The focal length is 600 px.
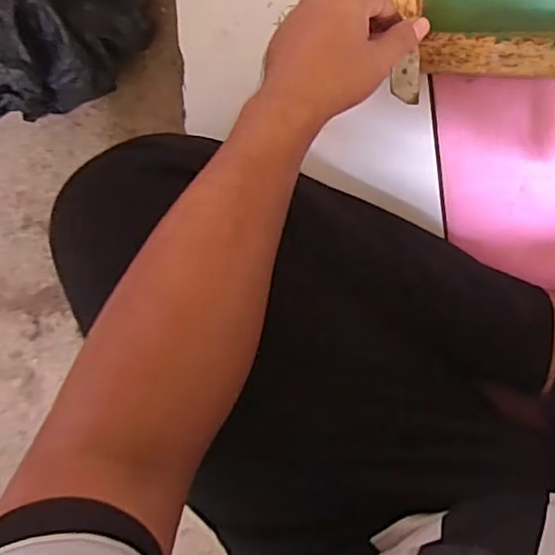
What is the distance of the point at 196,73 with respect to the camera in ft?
1.893

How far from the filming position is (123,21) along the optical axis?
0.555 m

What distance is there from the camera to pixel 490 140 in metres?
0.527

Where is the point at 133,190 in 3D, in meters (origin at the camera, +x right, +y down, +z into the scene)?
(-0.107, -0.072, 0.488)

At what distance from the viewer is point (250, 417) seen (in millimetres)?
513

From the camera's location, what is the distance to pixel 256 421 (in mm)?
513

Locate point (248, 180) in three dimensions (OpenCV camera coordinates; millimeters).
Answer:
(-16, -63, 382)

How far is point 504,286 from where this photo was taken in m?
0.515

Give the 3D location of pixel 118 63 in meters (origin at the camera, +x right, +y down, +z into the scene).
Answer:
(-0.148, -0.206, 0.575)

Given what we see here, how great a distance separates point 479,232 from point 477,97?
128mm

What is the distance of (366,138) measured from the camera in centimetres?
52.8

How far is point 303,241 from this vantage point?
0.517 m

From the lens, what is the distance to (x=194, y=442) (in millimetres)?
383
